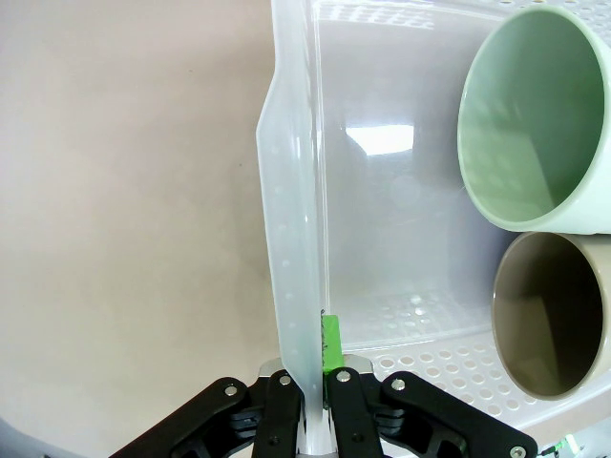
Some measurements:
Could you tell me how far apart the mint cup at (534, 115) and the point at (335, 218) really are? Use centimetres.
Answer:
~11.9 centimetres
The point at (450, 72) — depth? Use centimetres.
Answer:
~15.1 centimetres
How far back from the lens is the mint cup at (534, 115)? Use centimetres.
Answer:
~14.2 centimetres
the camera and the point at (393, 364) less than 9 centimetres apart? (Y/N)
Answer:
N
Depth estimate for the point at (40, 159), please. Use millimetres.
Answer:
~164 millimetres
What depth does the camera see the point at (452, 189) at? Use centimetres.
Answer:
~17.4 centimetres
